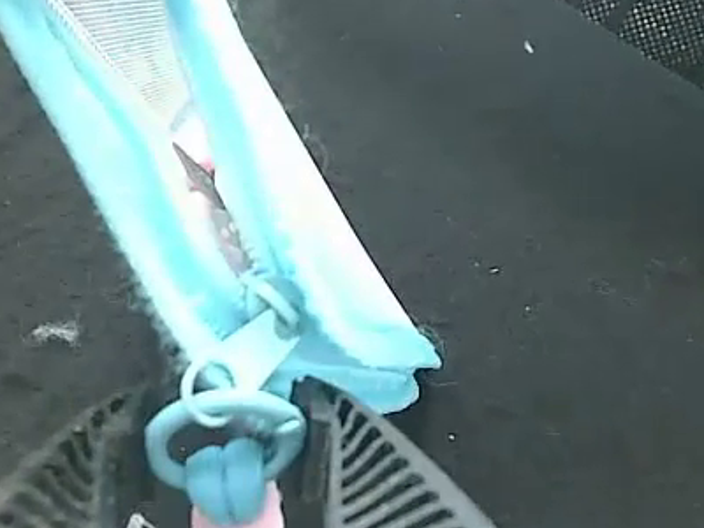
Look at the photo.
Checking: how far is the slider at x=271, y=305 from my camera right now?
15.0 cm

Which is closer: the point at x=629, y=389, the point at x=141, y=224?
the point at x=141, y=224

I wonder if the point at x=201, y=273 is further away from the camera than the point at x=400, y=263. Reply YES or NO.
NO

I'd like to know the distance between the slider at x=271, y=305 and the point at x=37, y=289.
19.3 cm

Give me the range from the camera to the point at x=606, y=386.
33.6 cm

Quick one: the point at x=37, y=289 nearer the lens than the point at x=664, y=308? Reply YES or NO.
YES

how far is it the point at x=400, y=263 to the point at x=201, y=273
21.0 cm

